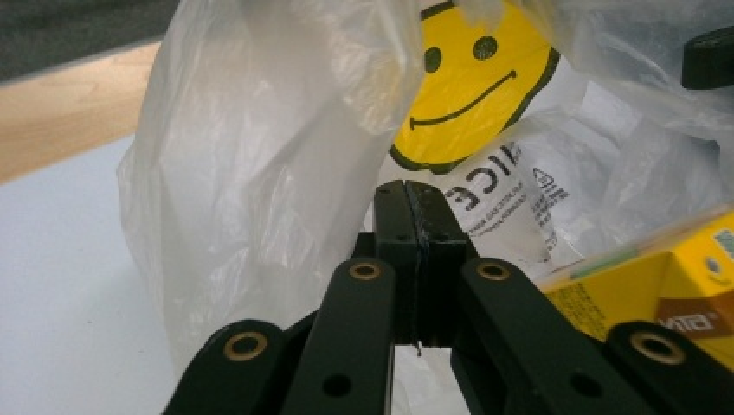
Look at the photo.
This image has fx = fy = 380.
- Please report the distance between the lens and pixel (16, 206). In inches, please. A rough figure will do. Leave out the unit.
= 7
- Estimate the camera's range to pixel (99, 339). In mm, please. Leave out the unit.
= 159
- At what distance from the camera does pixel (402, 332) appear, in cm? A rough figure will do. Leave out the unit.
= 8
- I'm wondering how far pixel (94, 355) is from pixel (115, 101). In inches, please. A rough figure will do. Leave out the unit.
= 6
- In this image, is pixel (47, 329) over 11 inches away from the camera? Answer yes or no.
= no
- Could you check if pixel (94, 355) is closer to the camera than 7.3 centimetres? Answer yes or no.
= no
